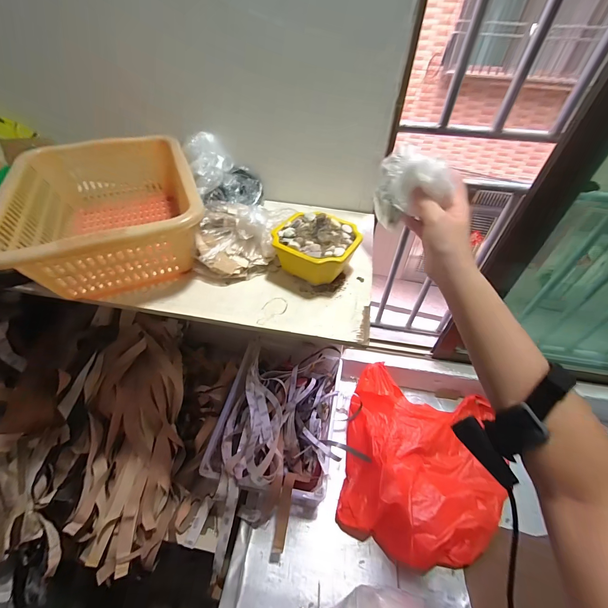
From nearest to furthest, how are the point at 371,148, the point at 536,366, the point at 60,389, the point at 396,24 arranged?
the point at 536,366, the point at 396,24, the point at 371,148, the point at 60,389

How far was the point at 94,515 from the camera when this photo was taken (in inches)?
23.16

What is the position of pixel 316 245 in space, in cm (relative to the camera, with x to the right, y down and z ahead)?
(1.6, -7.4, 36.3)

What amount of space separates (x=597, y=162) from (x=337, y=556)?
0.961 metres

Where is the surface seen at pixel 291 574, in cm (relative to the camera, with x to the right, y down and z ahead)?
(-2.9, 60.7, 63.6)

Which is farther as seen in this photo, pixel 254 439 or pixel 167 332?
pixel 167 332

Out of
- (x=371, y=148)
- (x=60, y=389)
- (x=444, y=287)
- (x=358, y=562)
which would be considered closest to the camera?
(x=444, y=287)

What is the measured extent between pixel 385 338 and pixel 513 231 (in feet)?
1.704

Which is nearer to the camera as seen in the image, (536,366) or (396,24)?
(536,366)

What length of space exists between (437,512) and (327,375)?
0.409 metres

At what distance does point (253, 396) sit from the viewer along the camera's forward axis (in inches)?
30.03

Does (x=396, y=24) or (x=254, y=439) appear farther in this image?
(x=254, y=439)

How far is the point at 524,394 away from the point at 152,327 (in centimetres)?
79.2

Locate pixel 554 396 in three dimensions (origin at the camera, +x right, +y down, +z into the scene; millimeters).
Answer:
(230, 85, 261)

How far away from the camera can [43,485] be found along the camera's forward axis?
1.759 ft

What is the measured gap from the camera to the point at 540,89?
2.398 feet

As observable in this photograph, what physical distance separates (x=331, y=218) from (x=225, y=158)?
233 mm

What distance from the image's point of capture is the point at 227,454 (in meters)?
0.675

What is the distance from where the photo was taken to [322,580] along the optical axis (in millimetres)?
630

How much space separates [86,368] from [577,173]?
101.4cm

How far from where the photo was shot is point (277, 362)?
86.5cm

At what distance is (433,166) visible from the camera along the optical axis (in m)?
0.335

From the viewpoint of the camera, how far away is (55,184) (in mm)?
465
